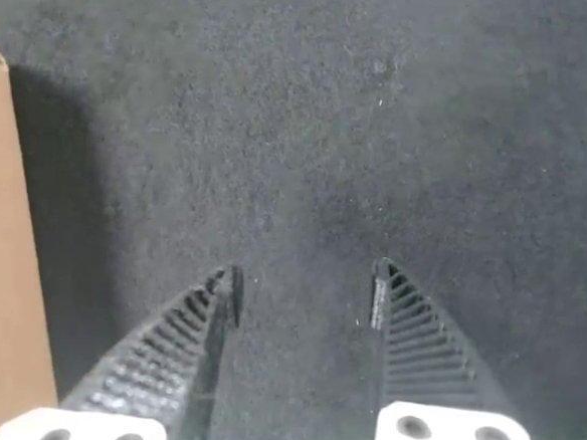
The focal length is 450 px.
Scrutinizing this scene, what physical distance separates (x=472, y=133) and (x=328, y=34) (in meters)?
0.070

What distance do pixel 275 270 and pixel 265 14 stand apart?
0.345 ft

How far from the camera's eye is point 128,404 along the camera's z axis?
0.268 feet

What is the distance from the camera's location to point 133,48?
189mm

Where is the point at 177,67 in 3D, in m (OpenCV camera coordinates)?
(-0.048, -0.063, 0.188)

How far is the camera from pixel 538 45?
0.181 metres

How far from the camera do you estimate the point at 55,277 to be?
181 mm

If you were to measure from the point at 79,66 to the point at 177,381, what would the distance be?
0.155 meters

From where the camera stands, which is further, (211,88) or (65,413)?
(211,88)

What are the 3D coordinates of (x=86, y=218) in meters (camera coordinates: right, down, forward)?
(-0.083, -0.001, 0.183)

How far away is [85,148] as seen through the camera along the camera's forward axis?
18.6 centimetres

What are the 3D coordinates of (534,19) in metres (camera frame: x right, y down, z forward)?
(0.096, -0.080, 0.182)

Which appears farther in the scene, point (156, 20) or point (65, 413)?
point (156, 20)

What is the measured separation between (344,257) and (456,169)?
0.056 metres

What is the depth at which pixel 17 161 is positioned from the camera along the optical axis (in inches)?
7.14

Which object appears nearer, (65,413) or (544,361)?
(65,413)

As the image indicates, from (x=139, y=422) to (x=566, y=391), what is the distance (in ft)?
0.520

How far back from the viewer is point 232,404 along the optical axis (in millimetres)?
173

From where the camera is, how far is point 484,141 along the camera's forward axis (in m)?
0.179

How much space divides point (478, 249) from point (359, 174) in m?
0.054

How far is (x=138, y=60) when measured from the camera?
0.189m
